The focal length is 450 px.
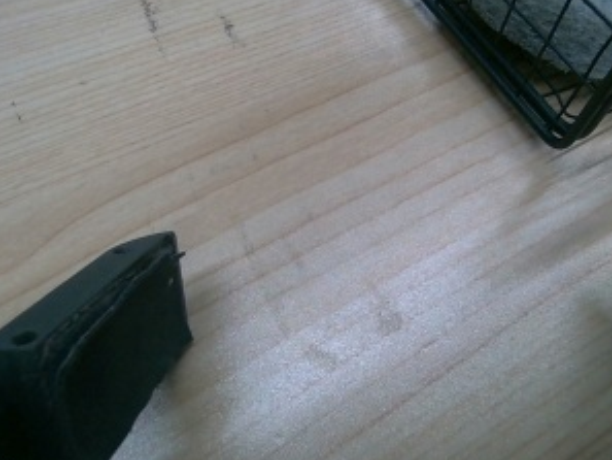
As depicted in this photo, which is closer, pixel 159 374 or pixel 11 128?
pixel 159 374

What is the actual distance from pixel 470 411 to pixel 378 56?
0.097 metres

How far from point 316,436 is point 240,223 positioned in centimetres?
5.0

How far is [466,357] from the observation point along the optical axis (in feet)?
0.293

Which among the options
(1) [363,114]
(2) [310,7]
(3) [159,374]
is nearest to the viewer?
(3) [159,374]

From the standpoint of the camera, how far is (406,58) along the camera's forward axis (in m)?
0.127

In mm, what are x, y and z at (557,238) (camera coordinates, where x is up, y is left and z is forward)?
(-2, -59, 99)

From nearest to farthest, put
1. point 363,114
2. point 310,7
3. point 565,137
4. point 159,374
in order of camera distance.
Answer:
point 159,374, point 565,137, point 363,114, point 310,7

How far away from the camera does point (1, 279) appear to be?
10.8 centimetres

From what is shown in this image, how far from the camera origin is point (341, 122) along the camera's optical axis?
0.390 ft

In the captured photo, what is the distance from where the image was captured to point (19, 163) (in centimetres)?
12.2

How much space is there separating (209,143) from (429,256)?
6.4cm

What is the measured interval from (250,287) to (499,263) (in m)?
0.056

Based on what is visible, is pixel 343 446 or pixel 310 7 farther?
pixel 310 7

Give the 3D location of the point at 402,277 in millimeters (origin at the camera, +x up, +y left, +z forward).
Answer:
(-11, -22, 98)

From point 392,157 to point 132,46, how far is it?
0.086 meters

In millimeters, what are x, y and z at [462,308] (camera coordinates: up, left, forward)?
(-17, -34, 94)

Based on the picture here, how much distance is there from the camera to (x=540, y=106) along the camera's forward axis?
0.351ft

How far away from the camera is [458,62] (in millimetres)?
125

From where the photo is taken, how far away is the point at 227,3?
144mm

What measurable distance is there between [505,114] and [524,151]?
1.3 centimetres

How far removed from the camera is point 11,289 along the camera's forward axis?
0.106 m
